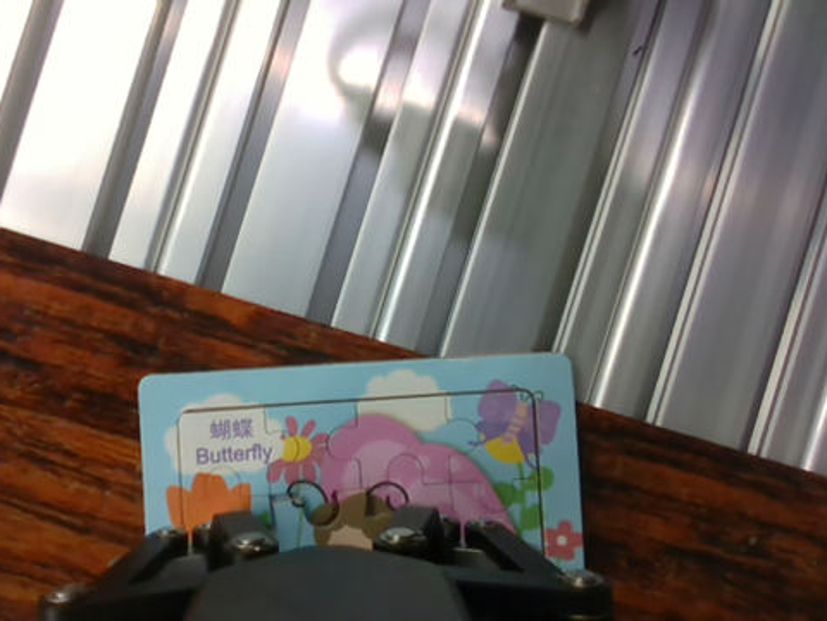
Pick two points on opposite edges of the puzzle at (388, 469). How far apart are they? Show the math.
Physical span ≈ 14.7 cm
Edges: (145, 482), (577, 460)
Span in pixels = √((577 − 145)² + (482 − 460)²) = 433 px
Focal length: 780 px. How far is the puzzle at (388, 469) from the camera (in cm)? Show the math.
Distance from the camera = focal length × physical span ÷ span in pixels = 780 × 14.7 ÷ 433 = 26.5 cm
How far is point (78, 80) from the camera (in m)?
0.268
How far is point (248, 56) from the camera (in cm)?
27.0
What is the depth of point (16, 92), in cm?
26.6
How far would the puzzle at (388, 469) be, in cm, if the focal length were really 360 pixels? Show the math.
Distance from the camera = focal length × physical span ÷ span in pixels = 360 × 14.7 ÷ 433 = 12.2 cm
